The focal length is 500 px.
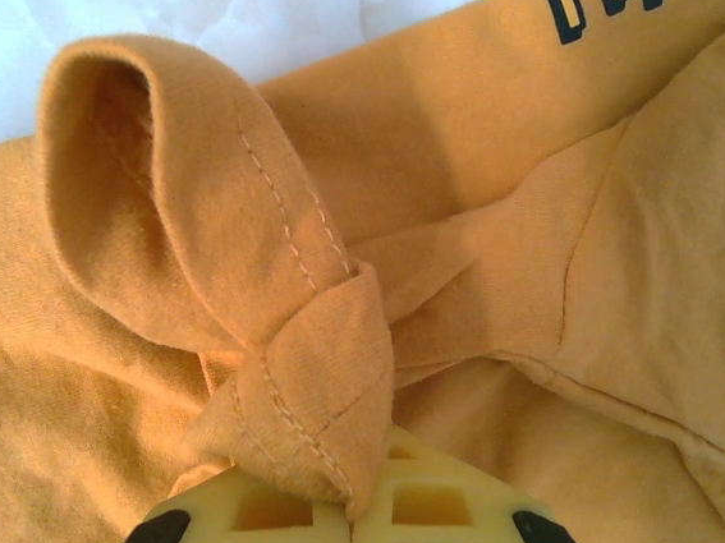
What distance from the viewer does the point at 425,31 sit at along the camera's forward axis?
106 mm

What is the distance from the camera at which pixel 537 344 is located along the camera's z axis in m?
0.112

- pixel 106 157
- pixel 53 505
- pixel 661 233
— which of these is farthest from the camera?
pixel 661 233

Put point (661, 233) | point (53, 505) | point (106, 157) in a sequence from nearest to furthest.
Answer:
point (106, 157) → point (53, 505) → point (661, 233)

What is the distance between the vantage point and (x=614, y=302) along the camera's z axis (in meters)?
0.117

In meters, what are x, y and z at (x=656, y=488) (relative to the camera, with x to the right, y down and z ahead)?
(0.078, 0.058, 0.135)

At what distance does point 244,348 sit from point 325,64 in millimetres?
64

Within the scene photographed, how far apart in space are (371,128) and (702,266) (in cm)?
8.5

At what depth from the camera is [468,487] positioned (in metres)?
0.070

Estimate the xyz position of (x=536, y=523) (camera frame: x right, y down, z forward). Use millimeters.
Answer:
(21, 31, 61)

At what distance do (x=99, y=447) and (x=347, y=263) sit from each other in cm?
6.5

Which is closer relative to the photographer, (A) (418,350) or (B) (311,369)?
(B) (311,369)

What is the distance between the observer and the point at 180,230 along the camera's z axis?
6.1 cm

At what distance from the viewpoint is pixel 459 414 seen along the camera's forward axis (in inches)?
4.72

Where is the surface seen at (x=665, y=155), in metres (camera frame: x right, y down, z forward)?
(0.070, -0.027, 0.116)

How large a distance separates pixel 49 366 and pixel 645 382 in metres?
0.131

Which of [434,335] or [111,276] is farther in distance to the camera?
[434,335]

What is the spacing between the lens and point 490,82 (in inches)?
4.30

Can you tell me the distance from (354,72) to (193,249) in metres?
0.061

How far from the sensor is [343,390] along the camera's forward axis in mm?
67

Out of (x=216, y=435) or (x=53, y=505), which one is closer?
(x=216, y=435)

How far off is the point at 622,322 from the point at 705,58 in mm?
64

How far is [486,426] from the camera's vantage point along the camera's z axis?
124mm
